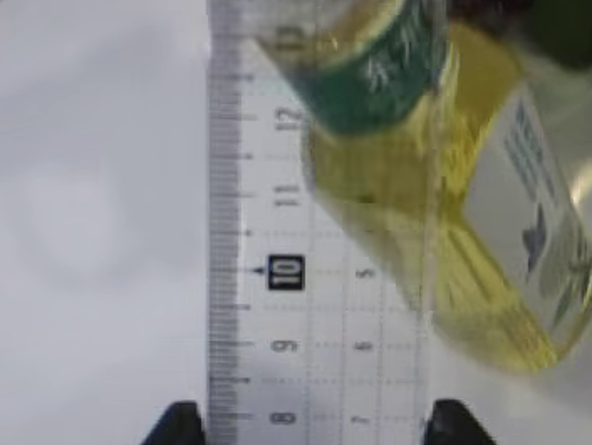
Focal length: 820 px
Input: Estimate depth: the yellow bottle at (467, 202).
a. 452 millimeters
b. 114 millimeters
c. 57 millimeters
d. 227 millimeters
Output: d.
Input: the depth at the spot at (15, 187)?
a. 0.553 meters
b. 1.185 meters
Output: a.
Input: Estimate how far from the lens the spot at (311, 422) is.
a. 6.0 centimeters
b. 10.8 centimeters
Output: b.
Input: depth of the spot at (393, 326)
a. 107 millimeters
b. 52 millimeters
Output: a.
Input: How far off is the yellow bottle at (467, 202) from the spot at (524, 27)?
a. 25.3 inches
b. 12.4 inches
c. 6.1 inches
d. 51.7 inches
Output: c.
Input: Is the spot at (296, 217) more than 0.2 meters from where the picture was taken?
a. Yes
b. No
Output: b.
